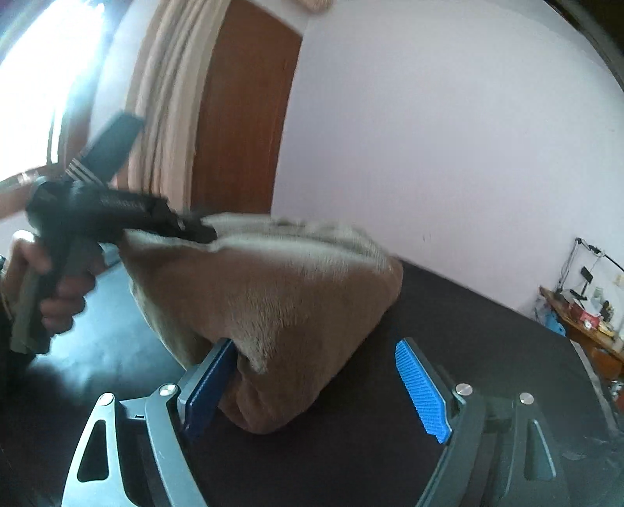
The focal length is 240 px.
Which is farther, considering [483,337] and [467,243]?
[467,243]

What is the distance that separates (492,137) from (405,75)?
2.185 ft

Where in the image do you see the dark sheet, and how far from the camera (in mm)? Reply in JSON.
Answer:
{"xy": [468, 332], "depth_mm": 378}

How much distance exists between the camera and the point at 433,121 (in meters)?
1.135

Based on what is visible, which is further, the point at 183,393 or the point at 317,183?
the point at 317,183

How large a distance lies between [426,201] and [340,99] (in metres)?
0.905

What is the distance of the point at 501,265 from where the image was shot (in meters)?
1.232

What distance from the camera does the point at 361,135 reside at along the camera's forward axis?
4.497ft

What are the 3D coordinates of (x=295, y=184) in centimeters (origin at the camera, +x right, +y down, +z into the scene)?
(-15.2, -66.7, 170.0)

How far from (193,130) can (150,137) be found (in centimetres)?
18.7

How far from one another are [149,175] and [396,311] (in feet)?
3.208

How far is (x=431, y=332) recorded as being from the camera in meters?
0.365

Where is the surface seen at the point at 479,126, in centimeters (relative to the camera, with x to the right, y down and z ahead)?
(98.9, -89.5, 100.4)

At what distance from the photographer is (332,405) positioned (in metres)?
0.229

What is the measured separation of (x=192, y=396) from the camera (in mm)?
71

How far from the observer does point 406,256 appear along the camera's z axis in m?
1.523

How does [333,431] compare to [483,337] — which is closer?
[333,431]

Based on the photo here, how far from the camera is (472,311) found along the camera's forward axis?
17.13 inches

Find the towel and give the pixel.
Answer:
[281, 312]
